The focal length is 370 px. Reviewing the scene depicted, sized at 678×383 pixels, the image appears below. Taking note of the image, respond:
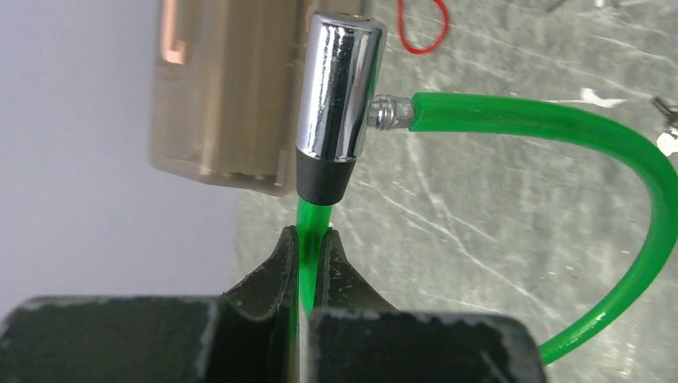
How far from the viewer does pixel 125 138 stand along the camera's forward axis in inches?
23.01

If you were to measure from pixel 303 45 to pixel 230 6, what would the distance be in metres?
0.090

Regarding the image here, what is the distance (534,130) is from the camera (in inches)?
4.80

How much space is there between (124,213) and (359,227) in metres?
0.399

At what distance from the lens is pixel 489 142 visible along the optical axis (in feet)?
1.260

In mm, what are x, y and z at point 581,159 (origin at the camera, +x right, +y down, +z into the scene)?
(216, -29, 326)

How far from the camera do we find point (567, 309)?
0.332 metres

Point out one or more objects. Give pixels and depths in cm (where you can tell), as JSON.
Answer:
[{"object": "green cable", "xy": [566, 124]}, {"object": "key", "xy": [671, 132], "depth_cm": 28.5}]

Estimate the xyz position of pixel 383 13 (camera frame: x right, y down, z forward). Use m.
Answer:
(0.059, -0.237, 0.484)

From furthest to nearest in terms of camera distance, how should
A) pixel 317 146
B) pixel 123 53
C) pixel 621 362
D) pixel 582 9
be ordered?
pixel 123 53 → pixel 582 9 → pixel 621 362 → pixel 317 146

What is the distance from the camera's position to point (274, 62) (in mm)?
430

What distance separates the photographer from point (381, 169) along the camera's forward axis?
485mm

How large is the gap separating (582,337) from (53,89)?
0.670 m

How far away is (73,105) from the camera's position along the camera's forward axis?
52.9 cm

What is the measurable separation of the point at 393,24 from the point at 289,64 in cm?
14.9

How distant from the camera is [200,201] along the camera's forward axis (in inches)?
27.26

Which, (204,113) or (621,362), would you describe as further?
(204,113)

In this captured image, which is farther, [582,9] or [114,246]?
[114,246]
